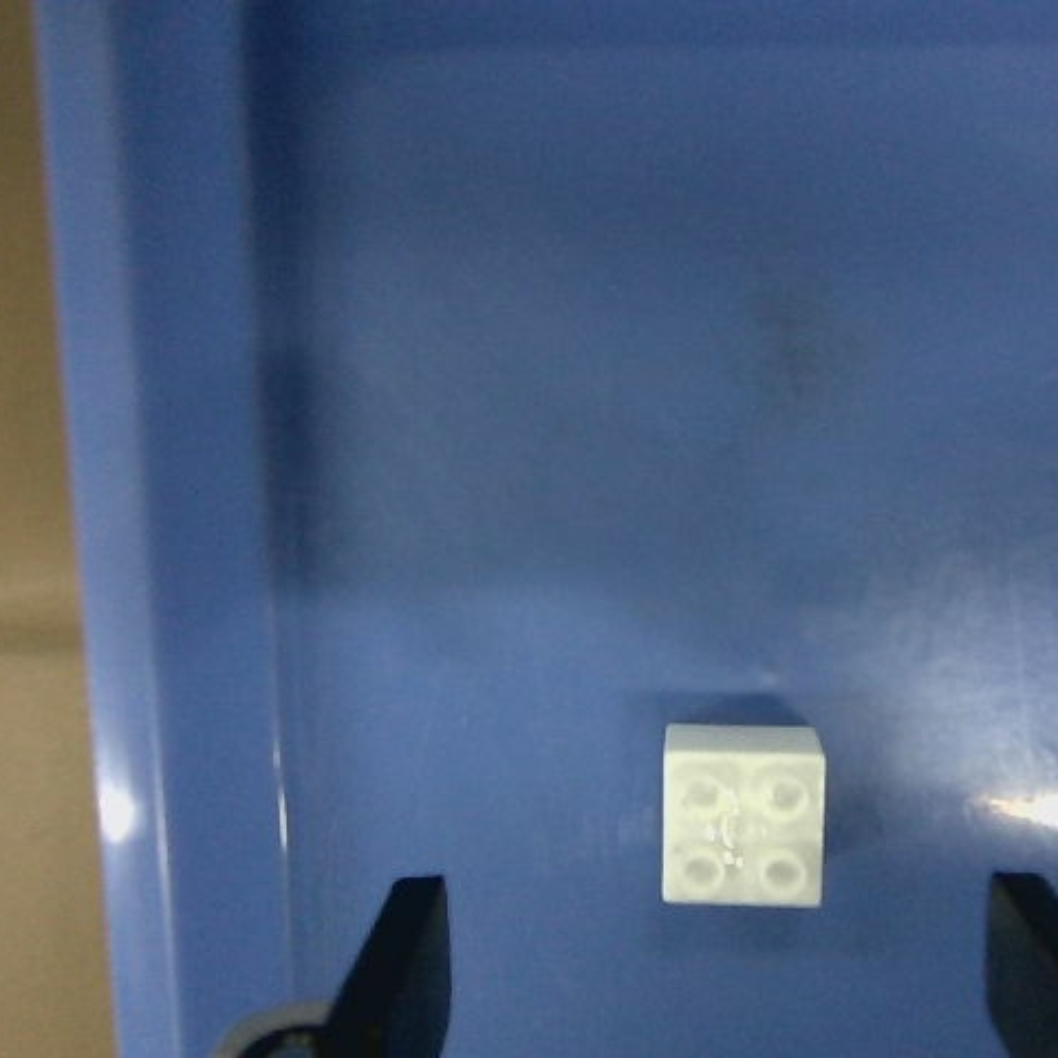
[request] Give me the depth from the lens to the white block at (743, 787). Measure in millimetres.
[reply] Approximately 223 mm.
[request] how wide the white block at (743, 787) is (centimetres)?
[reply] Approximately 3.5 cm.
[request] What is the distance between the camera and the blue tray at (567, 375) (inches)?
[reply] Approximately 9.2 in.
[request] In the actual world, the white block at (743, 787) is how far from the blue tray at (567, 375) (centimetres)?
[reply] Approximately 10.0 cm.
